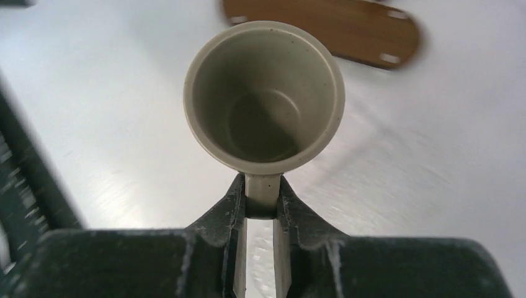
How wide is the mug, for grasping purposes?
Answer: Close to 6.2 cm.
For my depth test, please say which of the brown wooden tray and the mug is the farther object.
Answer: the brown wooden tray
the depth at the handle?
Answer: That's 11.6 cm.
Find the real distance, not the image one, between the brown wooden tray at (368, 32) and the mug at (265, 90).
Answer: Just about 30.6 cm.
